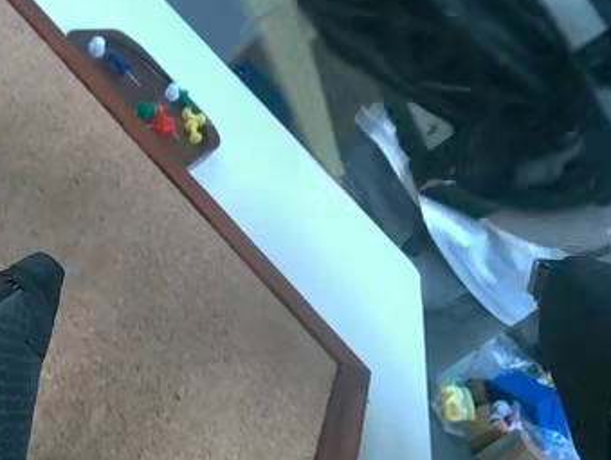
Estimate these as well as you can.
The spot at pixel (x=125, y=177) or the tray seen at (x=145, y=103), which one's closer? spot at pixel (x=125, y=177)
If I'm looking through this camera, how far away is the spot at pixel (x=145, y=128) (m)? 0.326
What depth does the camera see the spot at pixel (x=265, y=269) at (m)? 0.328
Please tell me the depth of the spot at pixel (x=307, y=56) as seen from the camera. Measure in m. 0.126
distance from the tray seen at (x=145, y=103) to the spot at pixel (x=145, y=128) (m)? 0.024
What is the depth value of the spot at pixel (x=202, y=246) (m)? 0.298
